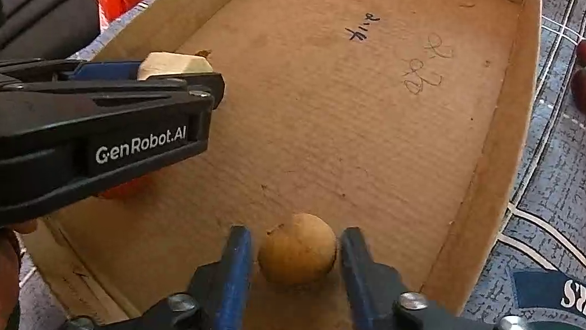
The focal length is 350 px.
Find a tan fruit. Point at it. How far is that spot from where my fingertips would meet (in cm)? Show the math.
Where the fingertips would meet: at (295, 243), depth ≈ 12.9 cm
Tan fruit: at (298, 251), depth ≈ 10.6 cm
Ahead = object depth - fingertip depth = 10.6 - 12.9 = -2.3 cm
Right of the fingertips ≈ 0.1 cm
Down from the fingertips ≈ -0.4 cm
Straight-line distance = √(ahead² + right² + down²) = √((-2.3)² + 0.1² + (-0.4)²) = 2.3 cm
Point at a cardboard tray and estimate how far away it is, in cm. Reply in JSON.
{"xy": [375, 49], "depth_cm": 18.2}
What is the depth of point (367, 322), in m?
0.07
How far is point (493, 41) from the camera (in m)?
0.17
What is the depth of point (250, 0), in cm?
22.8
